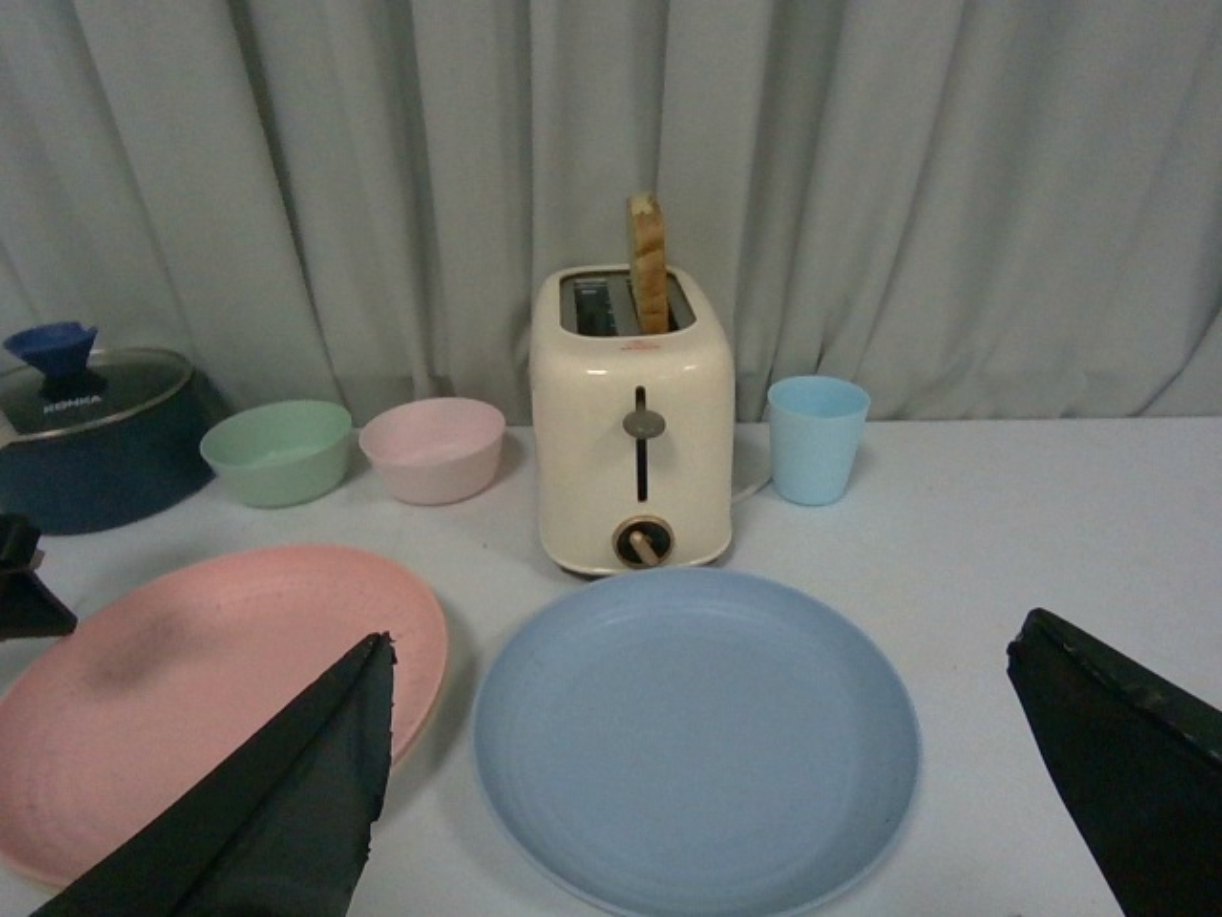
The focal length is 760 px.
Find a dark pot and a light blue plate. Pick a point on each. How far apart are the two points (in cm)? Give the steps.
Dark pot: pixel (86, 430), depth ≈ 55.7 cm
Light blue plate: pixel (697, 736), depth ≈ 40.5 cm
Difference in the image plane ≈ 46.6 cm
Depth difference = 55.7 - 40.5 = 15.2 cm
Total distance = √(difference in the image plane² + depth difference²) = √(46.6² + 15.2²) = 49.0 cm
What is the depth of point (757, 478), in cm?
64.6
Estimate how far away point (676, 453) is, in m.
0.48
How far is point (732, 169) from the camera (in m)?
0.58
